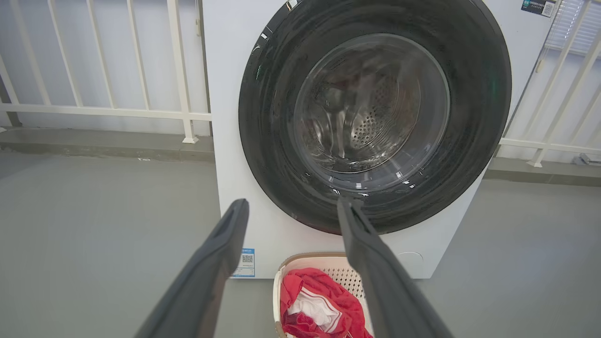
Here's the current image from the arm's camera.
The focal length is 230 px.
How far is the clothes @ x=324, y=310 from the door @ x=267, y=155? Around 310 mm.
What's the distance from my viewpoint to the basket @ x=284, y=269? It's roughly 504 mm from the lens.
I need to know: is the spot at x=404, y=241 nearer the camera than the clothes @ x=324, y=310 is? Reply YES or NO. NO
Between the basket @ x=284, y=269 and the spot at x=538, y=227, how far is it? Best guess: 1104 mm.
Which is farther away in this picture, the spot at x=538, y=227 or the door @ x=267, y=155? Probably the spot at x=538, y=227.
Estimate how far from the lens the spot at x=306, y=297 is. Approximately 460 mm.
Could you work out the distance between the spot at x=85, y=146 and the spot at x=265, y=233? I'd say 1121 mm.
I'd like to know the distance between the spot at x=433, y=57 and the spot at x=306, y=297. Roughly 490 mm.
